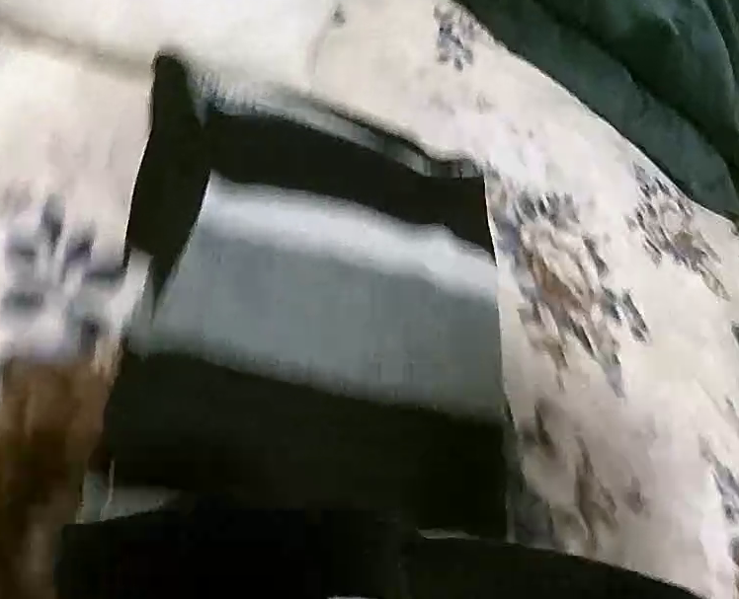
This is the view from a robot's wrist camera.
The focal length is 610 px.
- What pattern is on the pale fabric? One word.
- Floral
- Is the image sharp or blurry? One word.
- Blurry
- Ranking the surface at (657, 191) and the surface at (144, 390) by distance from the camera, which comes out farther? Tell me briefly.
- My answer is the surface at (657, 191).
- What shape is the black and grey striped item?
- Roughly rectangular
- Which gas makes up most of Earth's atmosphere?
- Nitrogen gas
